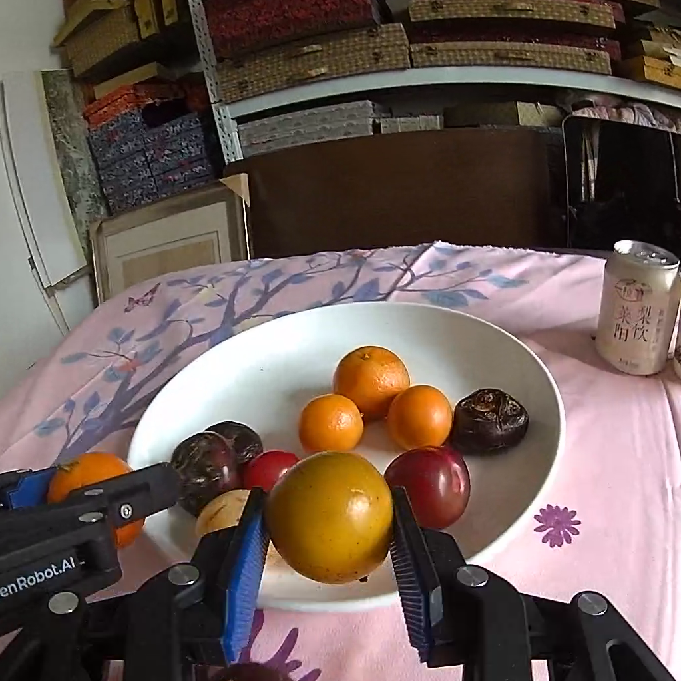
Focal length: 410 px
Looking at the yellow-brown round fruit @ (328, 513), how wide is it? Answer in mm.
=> around 33 millimeters
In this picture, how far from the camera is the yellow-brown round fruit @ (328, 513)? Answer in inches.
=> around 3.8 inches
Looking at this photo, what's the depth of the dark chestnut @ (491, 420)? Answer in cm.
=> around 20.4 centimeters
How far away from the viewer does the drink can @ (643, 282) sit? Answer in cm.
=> around 20.8 centimeters
